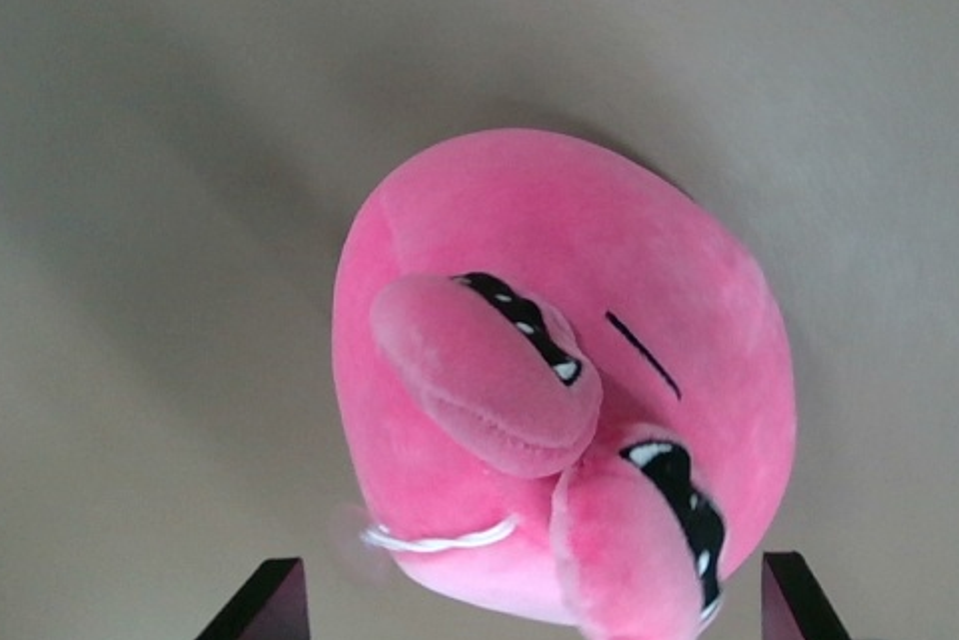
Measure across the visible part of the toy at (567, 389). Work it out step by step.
Physical span ≈ 17.0 cm
Edge pixels: (336, 291), (786, 483)
Span in pixels = √((786 − 336)² + (483 − 291)²) = 489 px
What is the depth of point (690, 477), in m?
0.20
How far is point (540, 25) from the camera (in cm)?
32.2
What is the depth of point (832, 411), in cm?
34.0
